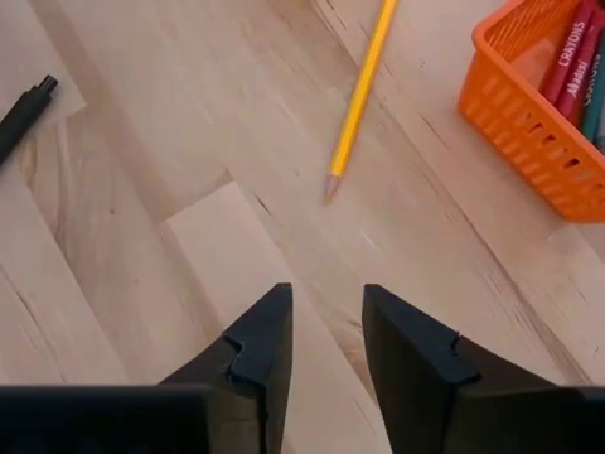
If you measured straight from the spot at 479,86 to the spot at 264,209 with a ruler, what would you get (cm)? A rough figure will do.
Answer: 12 cm.
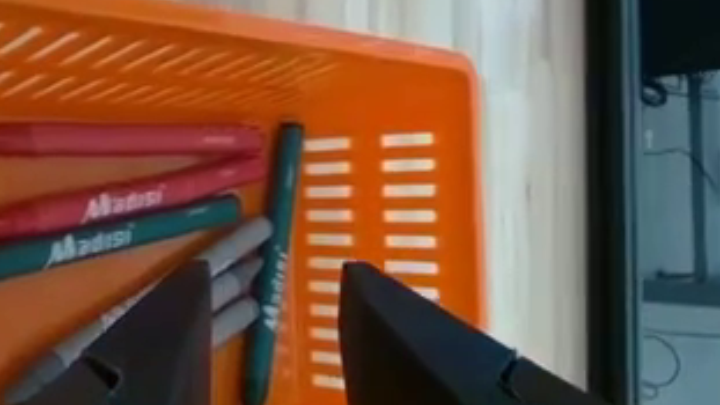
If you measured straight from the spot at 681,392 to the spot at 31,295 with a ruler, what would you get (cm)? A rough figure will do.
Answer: 307 cm.
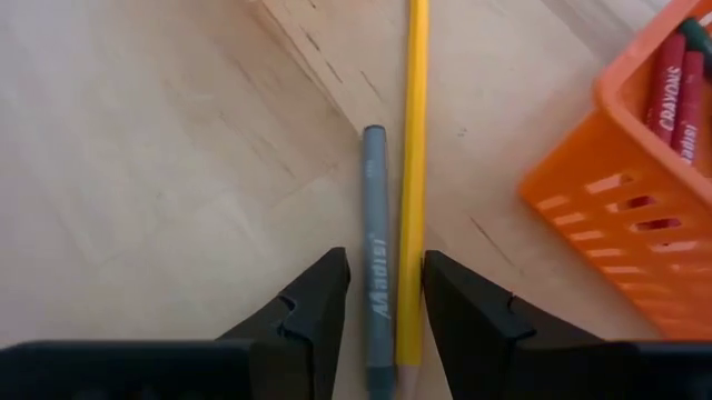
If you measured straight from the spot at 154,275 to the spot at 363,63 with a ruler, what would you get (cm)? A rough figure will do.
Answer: 9 cm.
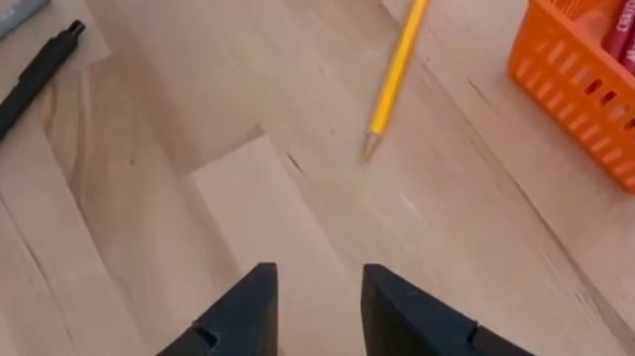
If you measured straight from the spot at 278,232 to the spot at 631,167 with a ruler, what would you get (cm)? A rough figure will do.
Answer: 16 cm.
